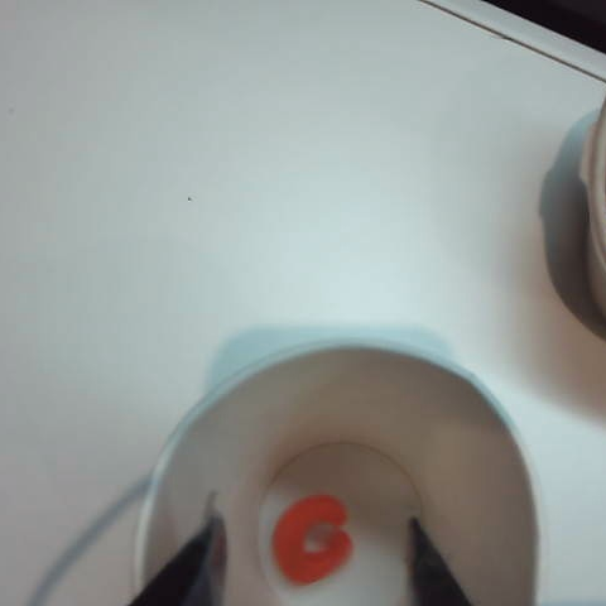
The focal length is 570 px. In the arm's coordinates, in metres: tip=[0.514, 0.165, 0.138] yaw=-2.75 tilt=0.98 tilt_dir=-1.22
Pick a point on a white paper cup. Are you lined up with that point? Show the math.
White paper cup: pixel (486, 442)
Going straight down, the gripper lands at: (321, 542)
Error right in the picture ≈ 0.033 m
Error up in the picture ≈ 0.018 m
Picture right, in the arm's axes = (cos(yaw), sin(yaw)) = (cos(-2.75), sin(-2.75)) = (-0.924, -0.382)
Picture up, in the arm's axes = (-sin(yaw), cos(yaw)) = (0.382, -0.924)
Move = error right · picture right + error up · picture up = 0.033 · (-0.924, -0.382) + 0.018 · (0.382, -0.924) = (-0.024, -0.029) m
New position = tip + move = (0.514, 0.165) + (-0.024, -0.029) = (0.490, 0.136) m
Distance to move = √((-0.024)² + (-0.029)²) = 0.038 m
Lined up (within 0.02 m)? 0.038 ≥ 0.02, so no
